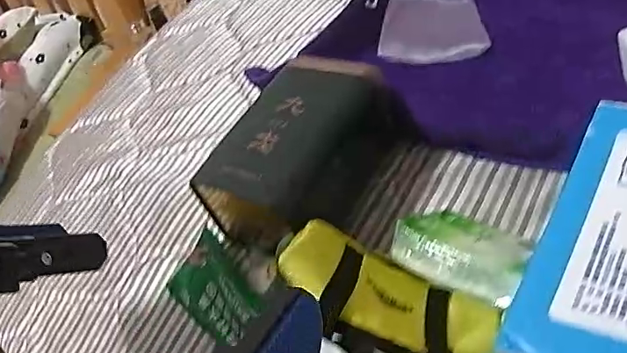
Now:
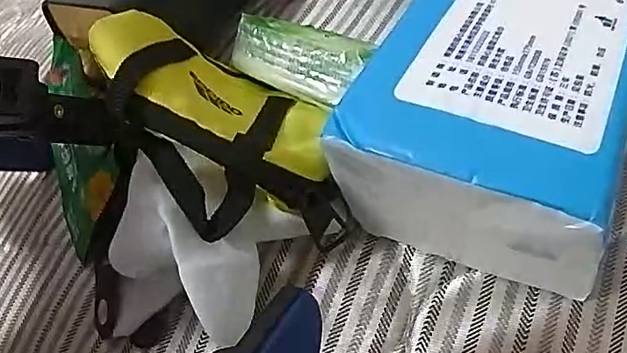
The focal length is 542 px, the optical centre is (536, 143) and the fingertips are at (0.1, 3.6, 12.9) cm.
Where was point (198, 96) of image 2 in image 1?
[382, 306]
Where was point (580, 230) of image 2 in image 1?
out of view
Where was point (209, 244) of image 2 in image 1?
out of view
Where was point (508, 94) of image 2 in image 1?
out of view
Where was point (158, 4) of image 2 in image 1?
[311, 196]
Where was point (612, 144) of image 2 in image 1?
out of view
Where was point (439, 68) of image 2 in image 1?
[581, 291]
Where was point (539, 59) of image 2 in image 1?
out of view
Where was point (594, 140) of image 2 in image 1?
out of view
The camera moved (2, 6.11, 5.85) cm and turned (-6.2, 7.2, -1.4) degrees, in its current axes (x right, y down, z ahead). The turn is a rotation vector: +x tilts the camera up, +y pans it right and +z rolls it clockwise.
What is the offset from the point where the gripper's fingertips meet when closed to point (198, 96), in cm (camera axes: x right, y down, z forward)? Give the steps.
In image 1: (382, 306)
Lens distortion: too large to triangulate
Estimated depth ≈ 15.6 cm
Right of the camera ≈ -11.4 cm
Down from the camera ≈ -1.6 cm
Offset = (right, down, depth) − fingertips = (-11.4, -1.6, 15.6) − (0.1, 3.6, 12.9) = (-11.5, -5.2, 2.7) cm
Between the fingers? no
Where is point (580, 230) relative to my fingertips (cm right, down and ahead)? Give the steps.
In image 1: out of view, so can't triangulate
Estimated depth ≈ 14.6 cm
Right of the camera = (x − centre x) × depth / focal length = (580 − 536) × 14.6 / 542 = 1.2 cm
Down from the camera = (y − centre y) × depth / focal length = (230 − 143) × 14.6 / 542 = 2.3 cm
Offset = (right, down, depth) − fingertips = (1.2, 2.3, 14.6) − (0.1, 3.6, 12.9) = (1.1, -1.3, 1.7) cm
Between the fingers? no
